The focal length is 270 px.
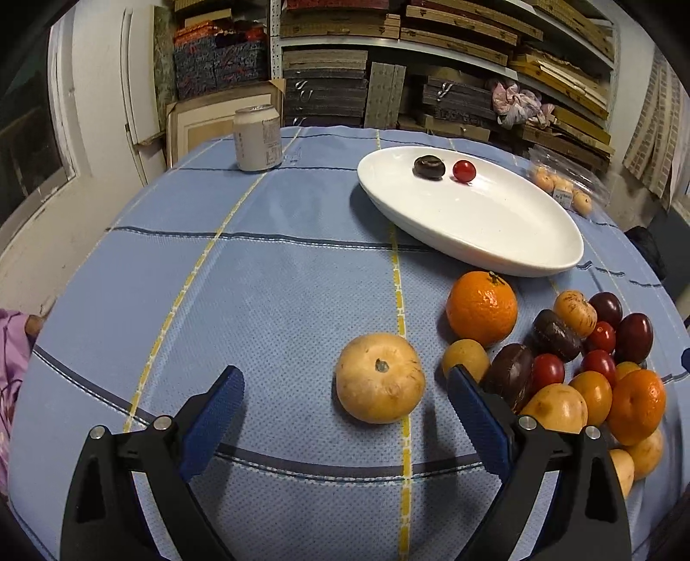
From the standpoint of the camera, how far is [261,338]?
0.501 ft

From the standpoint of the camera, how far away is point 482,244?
218 millimetres

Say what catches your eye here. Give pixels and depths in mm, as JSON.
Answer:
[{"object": "glossy white plate", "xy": [496, 233], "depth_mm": 232}, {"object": "woven blue cloth", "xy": [259, 302], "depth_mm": 171}, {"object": "wrinkled dark fruit", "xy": [429, 166], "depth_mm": 292}, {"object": "round tan fruit", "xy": [381, 378], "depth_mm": 110}]

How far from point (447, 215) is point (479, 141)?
48.11 inches

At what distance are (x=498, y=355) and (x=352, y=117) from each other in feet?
4.31

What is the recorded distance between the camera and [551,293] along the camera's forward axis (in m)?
0.19

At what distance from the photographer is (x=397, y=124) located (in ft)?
3.64

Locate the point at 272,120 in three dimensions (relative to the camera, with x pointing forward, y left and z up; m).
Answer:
(0.278, 0.094, 0.222)

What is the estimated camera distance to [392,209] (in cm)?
18.8

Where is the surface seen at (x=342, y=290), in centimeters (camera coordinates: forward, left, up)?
(18.2, 0.3, 0.2)

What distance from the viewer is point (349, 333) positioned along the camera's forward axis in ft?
0.52

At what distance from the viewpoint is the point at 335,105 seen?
1035 mm

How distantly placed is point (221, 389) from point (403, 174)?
30.2cm

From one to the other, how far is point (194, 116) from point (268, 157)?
3.738 ft

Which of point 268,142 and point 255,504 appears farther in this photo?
point 268,142

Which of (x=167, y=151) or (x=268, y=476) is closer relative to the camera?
(x=268, y=476)

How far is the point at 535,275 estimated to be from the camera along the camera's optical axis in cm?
16.7
